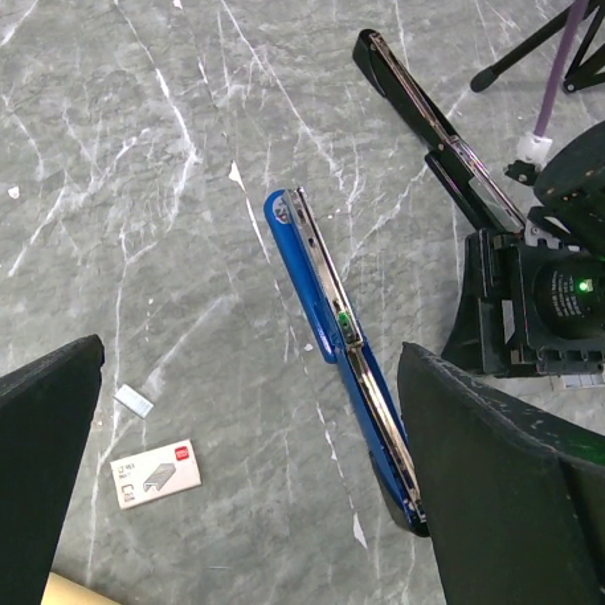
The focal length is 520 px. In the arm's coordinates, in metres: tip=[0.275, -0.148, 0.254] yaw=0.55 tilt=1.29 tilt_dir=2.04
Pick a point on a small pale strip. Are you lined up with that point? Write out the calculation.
Small pale strip: at (133, 400)
Spot straight below the gripper: (176, 440)
Gap right in the image ~ -0.031 m
Gap up in the image ~ 0.027 m
Image right, in the arm's axes = (cos(yaw), sin(yaw)) = (cos(0.55), sin(0.55)) = (0.853, 0.523)
Image up, in the arm's axes = (-sin(yaw), cos(yaw)) = (-0.523, 0.853)
Move = gap right * image right + gap up * image up = -0.031 * (0.853, 0.523) + 0.027 * (-0.523, 0.853) = (-0.041, 0.007) m
Goal = tip + move = (0.275, -0.148) + (-0.041, 0.007) = (0.234, -0.141) m
Distance to move = sqrt((-0.041)**2 + 0.007**2) = 0.042 m
Lined up (within 0.02 m)? 0.042 >= 0.02, so no
